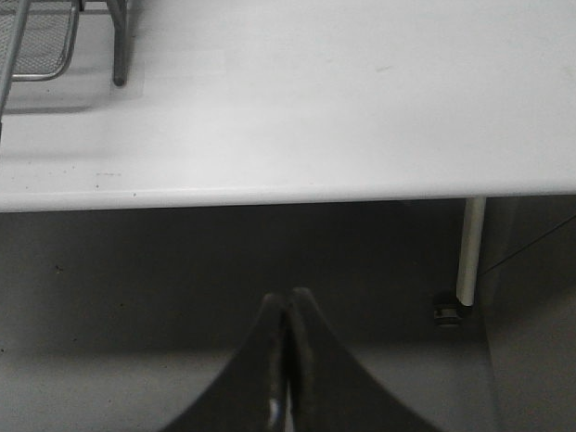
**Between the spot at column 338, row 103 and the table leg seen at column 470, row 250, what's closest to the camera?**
the spot at column 338, row 103

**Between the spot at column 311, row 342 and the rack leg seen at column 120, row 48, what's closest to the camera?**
the spot at column 311, row 342

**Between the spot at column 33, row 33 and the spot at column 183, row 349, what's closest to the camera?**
the spot at column 33, row 33

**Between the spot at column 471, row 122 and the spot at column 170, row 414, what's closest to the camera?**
the spot at column 471, row 122

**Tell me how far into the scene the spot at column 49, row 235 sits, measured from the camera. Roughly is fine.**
1.12 m

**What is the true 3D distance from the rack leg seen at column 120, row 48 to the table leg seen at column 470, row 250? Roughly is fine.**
0.74 m

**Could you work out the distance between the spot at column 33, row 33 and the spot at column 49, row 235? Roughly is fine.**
0.81 m

